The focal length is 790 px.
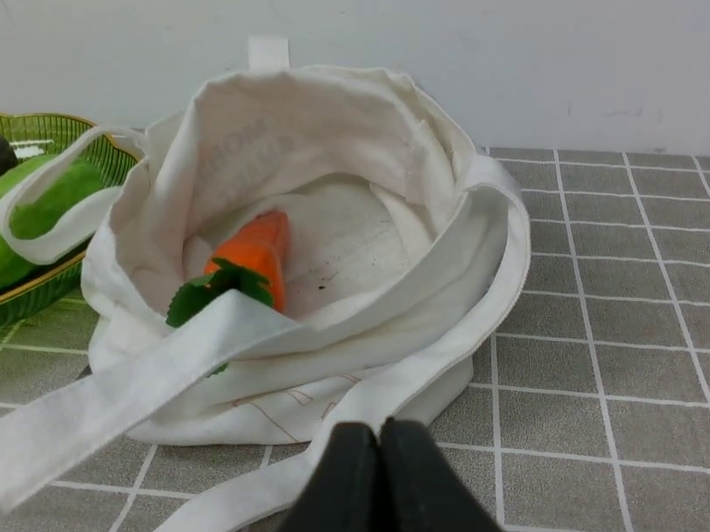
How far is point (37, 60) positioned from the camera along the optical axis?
573 mm

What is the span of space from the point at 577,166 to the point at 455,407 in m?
0.259

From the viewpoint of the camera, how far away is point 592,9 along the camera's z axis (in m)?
0.519

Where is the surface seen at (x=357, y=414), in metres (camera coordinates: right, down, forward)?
(0.001, 0.060, 0.316)

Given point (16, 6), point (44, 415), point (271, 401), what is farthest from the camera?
point (16, 6)

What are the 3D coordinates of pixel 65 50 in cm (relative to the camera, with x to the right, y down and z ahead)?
(-20.8, -15.6, 56.7)

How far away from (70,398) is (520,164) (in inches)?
15.02

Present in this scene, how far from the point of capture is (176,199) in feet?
1.261

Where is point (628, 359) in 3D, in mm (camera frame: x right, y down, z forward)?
(133, 45, 388)

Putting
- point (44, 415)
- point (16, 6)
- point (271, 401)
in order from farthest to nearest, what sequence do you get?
point (16, 6), point (271, 401), point (44, 415)

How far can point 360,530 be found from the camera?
82 millimetres

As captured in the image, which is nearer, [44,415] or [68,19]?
[44,415]

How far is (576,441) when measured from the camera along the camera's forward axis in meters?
0.342

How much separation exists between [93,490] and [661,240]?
347 mm

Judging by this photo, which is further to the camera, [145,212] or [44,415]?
[145,212]

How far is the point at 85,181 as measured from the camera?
1.461 feet

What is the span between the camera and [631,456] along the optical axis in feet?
1.103

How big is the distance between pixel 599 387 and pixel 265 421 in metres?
0.158

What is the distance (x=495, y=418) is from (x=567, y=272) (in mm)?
128

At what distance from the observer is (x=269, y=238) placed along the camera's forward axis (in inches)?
15.29

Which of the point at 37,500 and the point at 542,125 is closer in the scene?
the point at 37,500

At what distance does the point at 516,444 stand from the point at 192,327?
153 mm

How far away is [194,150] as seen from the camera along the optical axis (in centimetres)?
39.0
